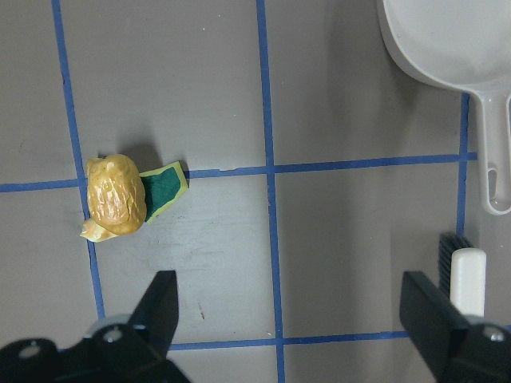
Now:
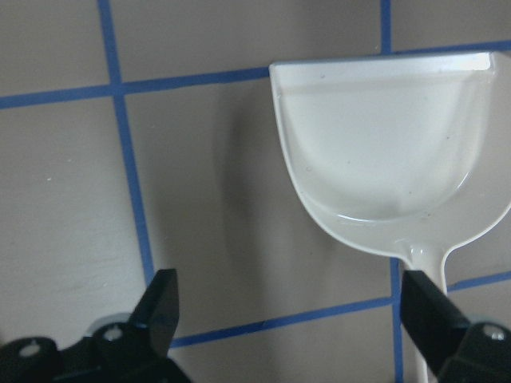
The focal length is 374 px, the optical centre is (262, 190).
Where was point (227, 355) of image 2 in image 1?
[321, 186]
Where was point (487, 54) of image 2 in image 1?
out of view
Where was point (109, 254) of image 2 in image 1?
[242, 93]
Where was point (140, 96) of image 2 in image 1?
out of view
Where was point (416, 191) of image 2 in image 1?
[488, 62]
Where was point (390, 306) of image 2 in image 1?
[457, 162]
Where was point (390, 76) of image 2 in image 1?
out of view
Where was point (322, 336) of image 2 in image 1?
[398, 181]
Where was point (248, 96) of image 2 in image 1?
out of view
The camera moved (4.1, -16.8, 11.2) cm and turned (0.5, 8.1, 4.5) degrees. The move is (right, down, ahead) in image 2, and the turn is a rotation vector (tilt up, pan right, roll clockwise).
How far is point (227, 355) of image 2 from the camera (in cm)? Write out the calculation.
Match in image 1: (321, 186)
Lens distortion: small
With the camera's turn undone = (321, 186) rotated by (-0.5, -8.1, -4.5) degrees = (267, 187)
Parallax in y = 187 - 355 = -168 px
Pixels from centre = 187 - 190 = -3 px
Depth = (focal length · move down - pixels from centre · move ahead) / parallax = (374 · (-16.8) - (-3) · 11.2) / (-168) = (-6283.2 - (-33.6)) / (-168) = -6249.6 / (-168) = 37.2 cm
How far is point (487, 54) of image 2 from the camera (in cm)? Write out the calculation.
Match in image 1: out of view, so can't triangulate
Depth ≈ 35.5 cm
